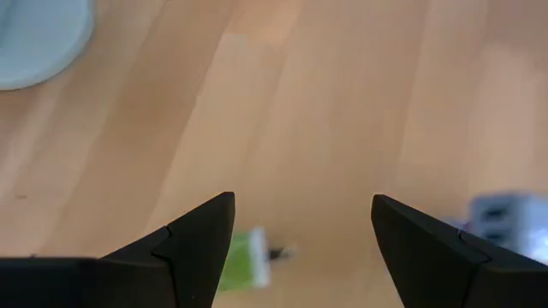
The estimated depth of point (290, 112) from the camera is 7 in.
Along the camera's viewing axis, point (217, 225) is 3 in out.
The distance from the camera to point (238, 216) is 7 in.
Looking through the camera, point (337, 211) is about 7 in away.
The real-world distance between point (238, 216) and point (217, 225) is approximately 3 in.
